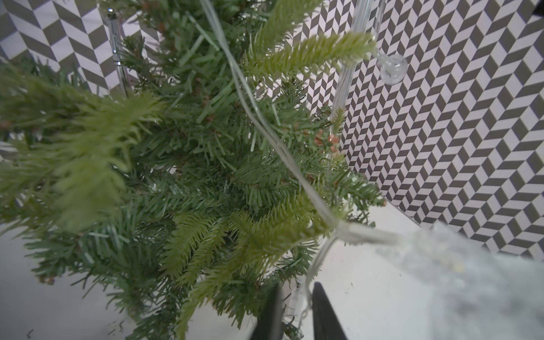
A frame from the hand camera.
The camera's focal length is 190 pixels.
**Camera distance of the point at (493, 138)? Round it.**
~37 centimeters

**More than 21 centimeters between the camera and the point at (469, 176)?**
Yep

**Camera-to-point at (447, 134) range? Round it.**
~43 centimeters

